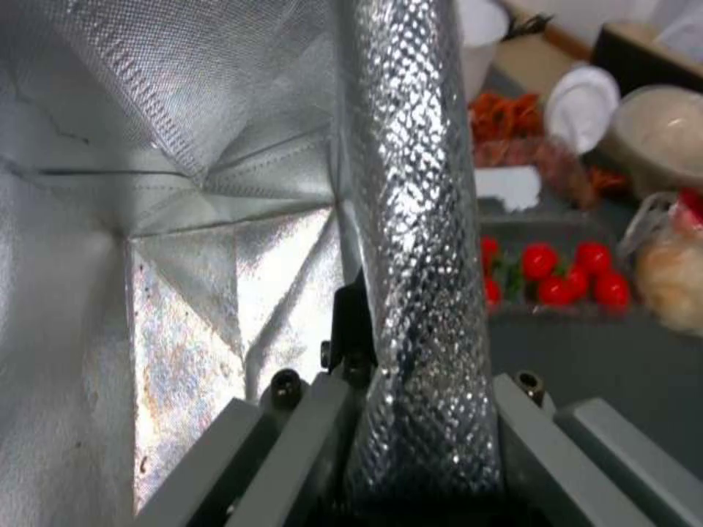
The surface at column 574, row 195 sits 43 cm from the camera.
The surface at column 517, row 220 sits 41 cm from the camera.
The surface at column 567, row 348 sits 34 cm from the camera.
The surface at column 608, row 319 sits 35 cm from the camera.
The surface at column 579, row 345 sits 34 cm from the camera.
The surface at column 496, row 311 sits 34 cm from the camera.
